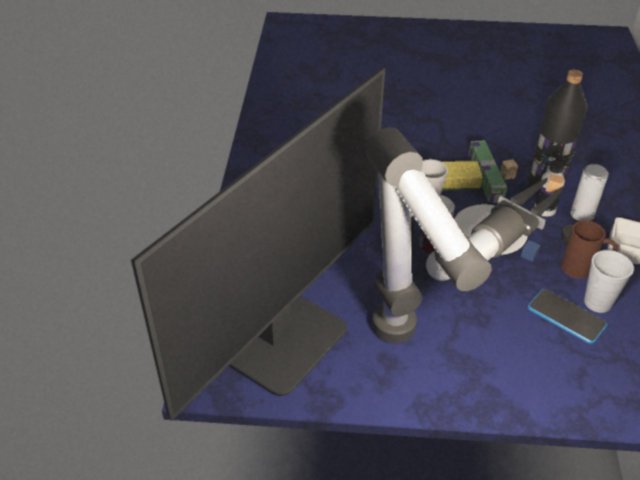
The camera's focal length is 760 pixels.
I'd like to know which is nearer the camera: the spot at <338, 109> or the box at <488, 171>.
Answer: The spot at <338, 109>.
I'd like to know which is nearer the camera: the sponge at <462, 176> or the spot at <27, 216>.
Answer: The sponge at <462, 176>.
I'd like to know which is nearer the camera: the cube at <530, 250> or the monitor at <262, 259>.
Answer: The monitor.
I'd like to know which is nearer the camera: the spot at <567, 7> or the spot at <349, 171>.
Answer: The spot at <349, 171>.
I'd like to know which is nearer the camera: the spot at <586, 290> or the spot at <300, 150>.
Answer: The spot at <300, 150>.
The spot at <514, 202> is how far from the camera?
Answer: 1.4 metres.
Give an estimate of the distance between the sponge at <462, 176> and the spot at <349, 171>.
Answer: 0.5 metres.
